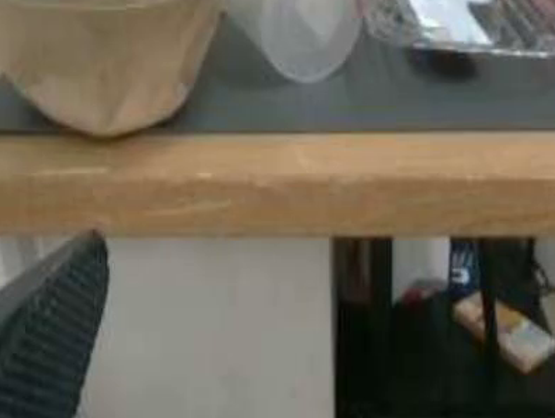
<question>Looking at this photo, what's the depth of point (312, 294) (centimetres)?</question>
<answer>Around 105.5 cm.</answer>
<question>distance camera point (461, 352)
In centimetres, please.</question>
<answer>Around 125.7 cm.</answer>
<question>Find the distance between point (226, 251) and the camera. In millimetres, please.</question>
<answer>Around 1046 mm.</answer>
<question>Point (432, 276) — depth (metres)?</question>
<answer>Around 1.285 m.</answer>
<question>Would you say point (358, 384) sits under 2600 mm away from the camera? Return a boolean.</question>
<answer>True</answer>
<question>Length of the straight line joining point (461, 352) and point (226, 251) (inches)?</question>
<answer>Around 19.3 in.</answer>
